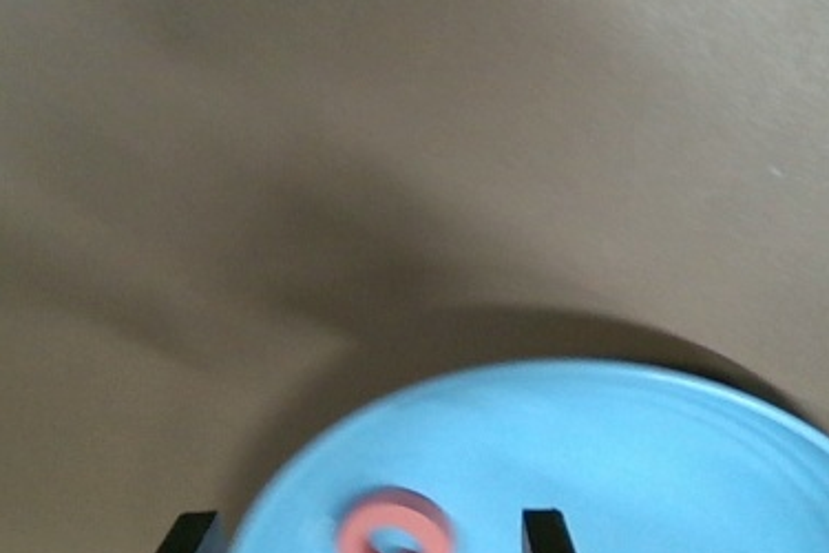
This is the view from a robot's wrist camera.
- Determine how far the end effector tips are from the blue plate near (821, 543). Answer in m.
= 0.134
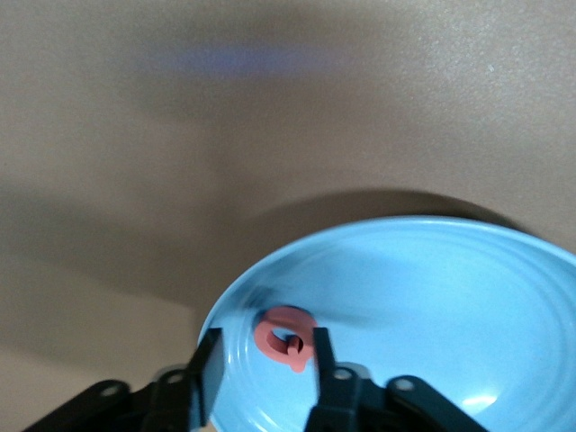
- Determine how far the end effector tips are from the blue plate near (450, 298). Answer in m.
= 0.087
